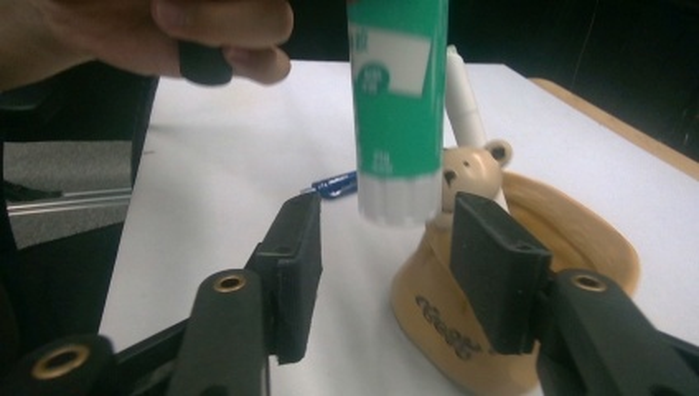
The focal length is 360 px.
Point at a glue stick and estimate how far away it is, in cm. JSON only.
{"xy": [396, 28], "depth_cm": 9.4}
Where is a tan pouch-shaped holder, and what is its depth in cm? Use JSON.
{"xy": [432, 311], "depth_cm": 15.4}
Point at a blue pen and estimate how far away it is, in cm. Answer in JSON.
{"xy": [333, 187], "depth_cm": 26.0}
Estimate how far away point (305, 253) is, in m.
0.08
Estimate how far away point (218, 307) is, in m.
0.06
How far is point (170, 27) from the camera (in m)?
0.15
